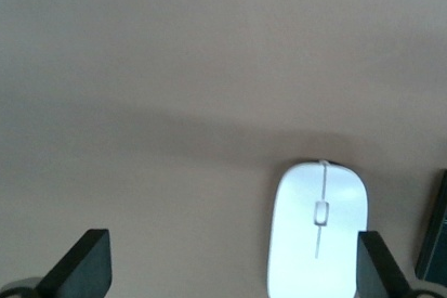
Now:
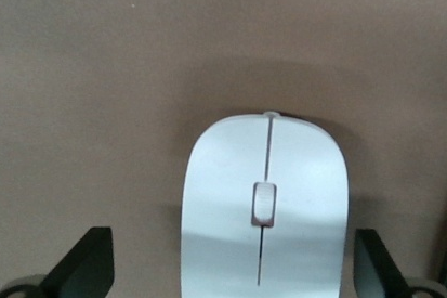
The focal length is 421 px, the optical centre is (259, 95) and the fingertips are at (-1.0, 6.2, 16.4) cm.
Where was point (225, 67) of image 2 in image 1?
[297, 135]
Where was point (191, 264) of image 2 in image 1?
[278, 246]
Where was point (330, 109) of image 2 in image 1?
[356, 159]
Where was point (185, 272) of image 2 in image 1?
[273, 249]
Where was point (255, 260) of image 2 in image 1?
[315, 244]
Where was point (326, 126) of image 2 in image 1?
[355, 170]
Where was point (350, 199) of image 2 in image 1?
[368, 212]
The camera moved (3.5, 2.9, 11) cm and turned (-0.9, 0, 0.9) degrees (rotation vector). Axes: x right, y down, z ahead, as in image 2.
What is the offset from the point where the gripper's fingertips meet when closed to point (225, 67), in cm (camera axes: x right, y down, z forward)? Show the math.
Match in image 1: (297, 135)
Lens distortion: small
Corrected for the turn = (297, 135) rotated by (0.9, 0, -0.9) degrees = (298, 128)
Parallax in x = 298 - 225 = 73 px
Pixels from centre = 298 - 259 = 39 px
Depth = (focal length * move right - pixels from centre * move ahead) / parallax = (421 * 3.5 - 39 * 11) / 73 = (1473.5 - 429) / 73 = 1044.5 / 73 = 14.3 cm
Right of the camera = (x - centre x) * depth / focal length = (225 - 259) * 14.3 / 421 = -1.2 cm
Down from the camera = (y - centre y) * depth / focal length = (67 - 95) * 14.3 / 421 = -1.0 cm
Offset = (right, down, depth) - fingertips = (-1.2, -1.0, 14.3) - (-1.0, 6.2, 16.4) = (-0.2, -7.2, -2.1) cm
Between the fingers? no
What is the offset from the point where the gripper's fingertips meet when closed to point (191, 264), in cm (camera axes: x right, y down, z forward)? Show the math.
Match in image 1: (278, 246)
Lens distortion: small
Corrected for the turn = (278, 246) rotated by (0.9, 0, -0.9) degrees = (280, 238)
Parallax in x = 280 - 191 = 89 px
Pixels from centre = 280 - 259 = 21 px
Depth = (focal length * move right - pixels from centre * move ahead) / parallax = (421 * 3.5 - 21 * 11) / 89 = (1473.5 - 231) / 89 = 1242.5 / 89 = 14.0 cm
Right of the camera = (x - centre x) * depth / focal length = (191 - 259) * 14.0 / 421 = -2.3 cm
Down from the camera = (y - centre y) * depth / focal length = (264 - 95) * 14.0 / 421 = 5.6 cm
Offset = (right, down, depth) - fingertips = (-2.3, 5.6, 14.0) - (-1.0, 6.2, 16.4) = (-1.3, -0.6, -2.4) cm
Between the fingers? yes
